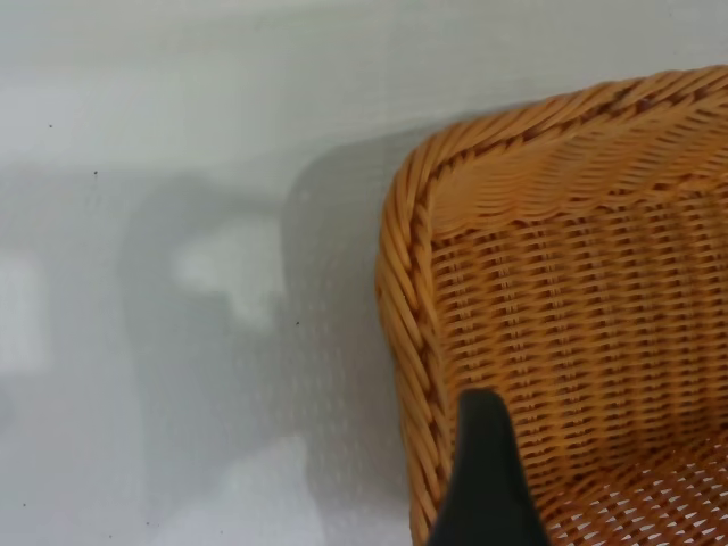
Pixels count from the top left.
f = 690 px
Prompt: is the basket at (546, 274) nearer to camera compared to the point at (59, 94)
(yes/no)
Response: no

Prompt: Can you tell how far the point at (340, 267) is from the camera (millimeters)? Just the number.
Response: 260

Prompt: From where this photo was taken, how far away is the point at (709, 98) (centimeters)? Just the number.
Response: 22.6

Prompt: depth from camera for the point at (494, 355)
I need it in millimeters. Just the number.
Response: 272

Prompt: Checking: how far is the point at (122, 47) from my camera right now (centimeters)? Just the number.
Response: 23.6

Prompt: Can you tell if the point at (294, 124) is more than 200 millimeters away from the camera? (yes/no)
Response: yes

